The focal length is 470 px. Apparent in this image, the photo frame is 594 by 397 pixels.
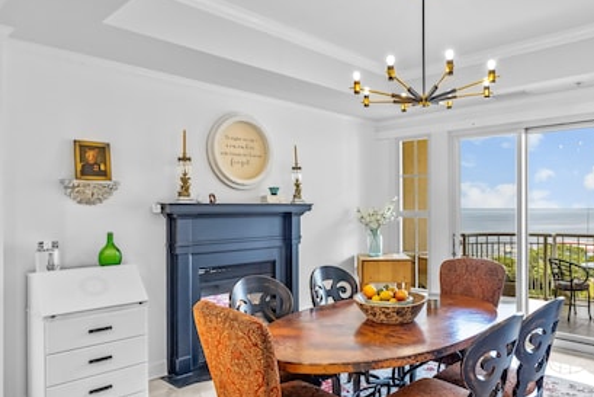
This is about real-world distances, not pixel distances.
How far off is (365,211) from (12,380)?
3.80 meters

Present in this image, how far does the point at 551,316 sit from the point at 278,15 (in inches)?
107

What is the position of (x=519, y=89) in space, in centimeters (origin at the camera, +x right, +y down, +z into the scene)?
(199, -97, 404)

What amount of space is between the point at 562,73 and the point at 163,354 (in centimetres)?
406

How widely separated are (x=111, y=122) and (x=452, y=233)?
362 cm

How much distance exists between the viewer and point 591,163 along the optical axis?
443cm

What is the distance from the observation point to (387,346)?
6.98 feet

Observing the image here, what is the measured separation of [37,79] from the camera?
3516 millimetres

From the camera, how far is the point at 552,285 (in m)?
5.16

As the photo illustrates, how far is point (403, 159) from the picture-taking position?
577 centimetres

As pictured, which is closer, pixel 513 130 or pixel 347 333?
pixel 347 333

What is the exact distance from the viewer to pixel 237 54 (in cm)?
363

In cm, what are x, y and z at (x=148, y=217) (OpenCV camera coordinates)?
(-118, 16, 396)

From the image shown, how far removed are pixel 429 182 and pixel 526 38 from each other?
6.68 feet

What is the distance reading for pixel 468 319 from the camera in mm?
2619

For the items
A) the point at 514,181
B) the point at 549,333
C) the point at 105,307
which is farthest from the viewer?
the point at 514,181

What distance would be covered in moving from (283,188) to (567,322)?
11.3 feet

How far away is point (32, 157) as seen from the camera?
11.4 ft

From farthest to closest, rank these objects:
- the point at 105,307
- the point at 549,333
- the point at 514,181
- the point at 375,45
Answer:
the point at 514,181, the point at 375,45, the point at 105,307, the point at 549,333

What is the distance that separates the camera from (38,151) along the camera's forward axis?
3.49 meters

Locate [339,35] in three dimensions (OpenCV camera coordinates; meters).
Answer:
(0.35, -1.29, 3.81)

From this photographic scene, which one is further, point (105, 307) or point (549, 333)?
point (105, 307)

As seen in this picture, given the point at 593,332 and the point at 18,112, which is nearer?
the point at 18,112
